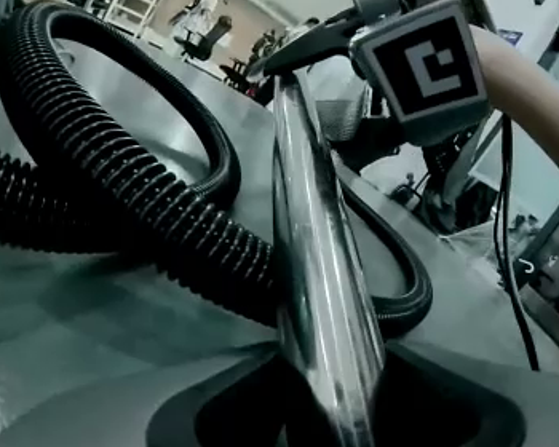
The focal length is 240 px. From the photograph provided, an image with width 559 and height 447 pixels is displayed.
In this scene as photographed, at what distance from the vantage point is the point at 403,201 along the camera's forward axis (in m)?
1.92

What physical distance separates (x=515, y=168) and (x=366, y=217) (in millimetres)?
2152

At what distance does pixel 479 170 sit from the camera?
5.928 feet

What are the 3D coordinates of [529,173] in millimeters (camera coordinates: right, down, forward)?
(2141, -460, 1384)

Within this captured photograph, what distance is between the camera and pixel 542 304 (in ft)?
3.56

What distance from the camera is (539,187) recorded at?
1.29m

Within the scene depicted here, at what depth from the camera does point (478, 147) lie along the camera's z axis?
1768 millimetres

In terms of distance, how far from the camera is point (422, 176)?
178.6 centimetres

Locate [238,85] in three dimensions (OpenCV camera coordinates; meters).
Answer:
(-0.779, -2.379, 3.941)

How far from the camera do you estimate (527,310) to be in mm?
1168

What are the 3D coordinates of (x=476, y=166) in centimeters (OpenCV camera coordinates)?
(190.9, -57.9, 183.9)

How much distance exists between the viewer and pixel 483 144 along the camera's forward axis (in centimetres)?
174.8

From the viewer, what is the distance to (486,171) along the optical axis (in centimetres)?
175.1

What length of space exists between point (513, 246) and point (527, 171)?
714 millimetres

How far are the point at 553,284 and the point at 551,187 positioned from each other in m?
0.83
